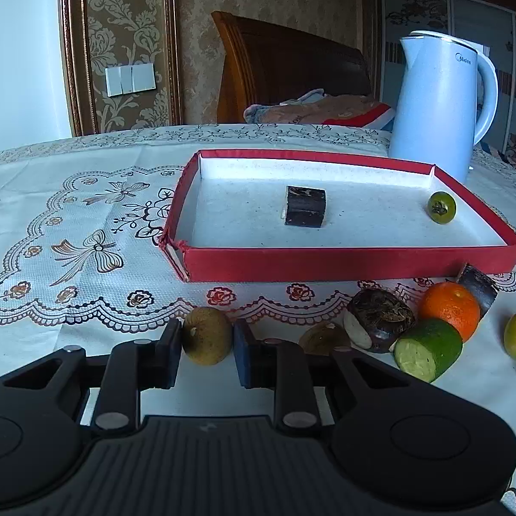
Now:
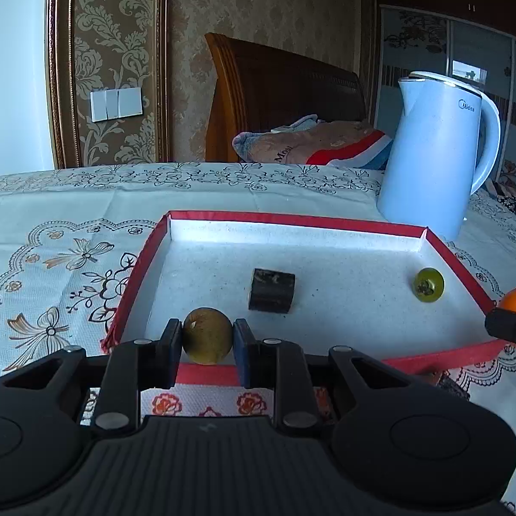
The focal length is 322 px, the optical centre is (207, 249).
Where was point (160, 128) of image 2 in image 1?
[173, 102]
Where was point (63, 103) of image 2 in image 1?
[79, 79]
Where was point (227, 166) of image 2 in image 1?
[245, 126]
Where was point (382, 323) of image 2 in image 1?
[405, 236]
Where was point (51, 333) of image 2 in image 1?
[98, 249]
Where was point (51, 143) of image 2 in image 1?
[69, 118]
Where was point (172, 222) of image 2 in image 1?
[202, 160]
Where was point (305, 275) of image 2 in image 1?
[331, 201]
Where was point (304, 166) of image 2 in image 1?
[317, 126]
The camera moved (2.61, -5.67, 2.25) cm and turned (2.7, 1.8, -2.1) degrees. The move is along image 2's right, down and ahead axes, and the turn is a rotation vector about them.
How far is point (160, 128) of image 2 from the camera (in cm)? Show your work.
Match in image 1: (173, 102)
Lens distortion: too large to triangulate
Depth by eye ≈ 101.5 cm
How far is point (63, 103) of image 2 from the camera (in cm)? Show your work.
Match in image 1: (79, 79)
Lens distortion: too large to triangulate
Depth by eye ≈ 72.6 cm
